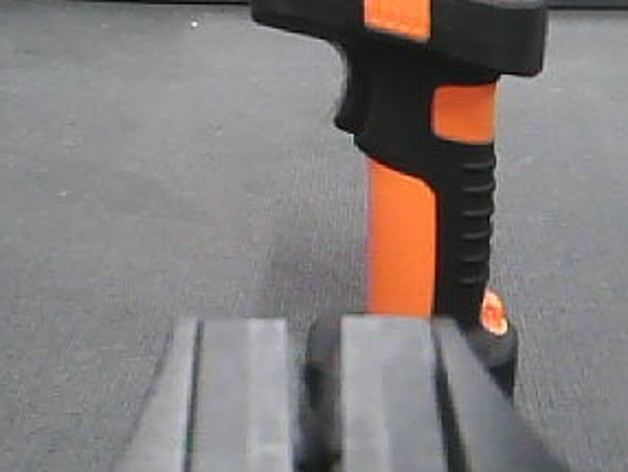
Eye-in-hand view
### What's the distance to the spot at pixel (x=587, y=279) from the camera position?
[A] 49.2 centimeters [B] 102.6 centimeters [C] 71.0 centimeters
A

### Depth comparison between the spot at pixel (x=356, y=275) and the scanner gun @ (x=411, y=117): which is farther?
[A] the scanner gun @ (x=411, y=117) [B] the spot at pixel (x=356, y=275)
B

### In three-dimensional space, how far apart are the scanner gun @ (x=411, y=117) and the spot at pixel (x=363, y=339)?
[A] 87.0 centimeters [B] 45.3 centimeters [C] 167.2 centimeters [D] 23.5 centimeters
D

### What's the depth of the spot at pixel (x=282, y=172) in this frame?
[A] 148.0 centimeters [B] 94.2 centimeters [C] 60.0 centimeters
C

